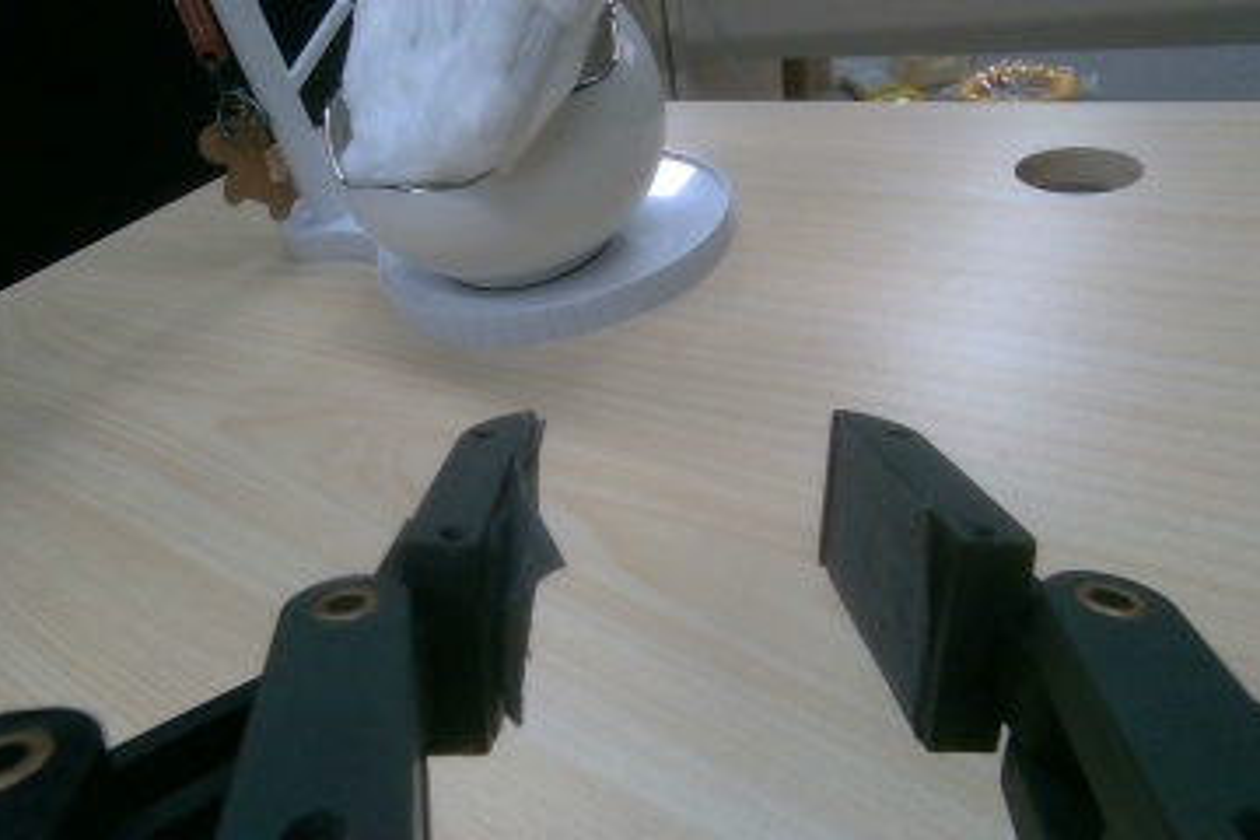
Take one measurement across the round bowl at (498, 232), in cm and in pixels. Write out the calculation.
Actual size: about 12.2 cm
Opposite edges: (358, 217), (664, 115)
Size in pixels = sqrt((664 - 358)^2 + (217 - 115)^2) = 323 px
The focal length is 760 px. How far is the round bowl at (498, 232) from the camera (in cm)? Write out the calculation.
Depth = focal length * actual size / size in pixels = 760 * 12.2 / 323 = 28.7 cm
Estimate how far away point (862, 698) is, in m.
0.172
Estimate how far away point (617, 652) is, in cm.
19.3
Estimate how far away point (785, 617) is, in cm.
19.2
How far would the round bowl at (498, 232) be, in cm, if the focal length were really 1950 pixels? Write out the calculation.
Depth = focal length * actual size / size in pixels = 1950 * 12.2 / 323 = 73.7 cm
